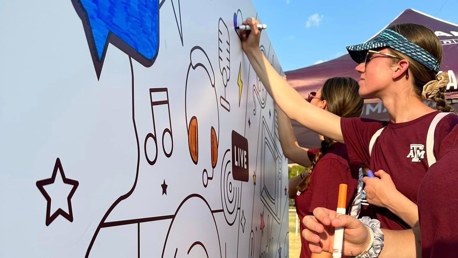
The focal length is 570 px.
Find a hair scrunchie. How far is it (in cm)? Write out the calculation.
Position in the image: (434, 86)
Endpoints: (421, 99), (448, 74)
Size in pixels = √((448 - 421)² + (99 - 74)²) = 37 px
Physical size ≈ 11.5 cm
Depth = focal length · physical size / size in pixels = 570 · 11.5 / 37 = 177.2 cm
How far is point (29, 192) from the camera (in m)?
1.042
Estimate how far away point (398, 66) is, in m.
1.842
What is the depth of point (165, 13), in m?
1.393
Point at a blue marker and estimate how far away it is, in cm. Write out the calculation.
Position in the image: (249, 28)
Endpoints: (236, 28), (266, 26)
Size in pixels = √((266 - 236)² + (28 - 26)²) = 30 px
Physical size ≈ 10.5 cm
Depth = focal length · physical size / size in pixels = 570 · 10.5 / 30 = 199.5 cm
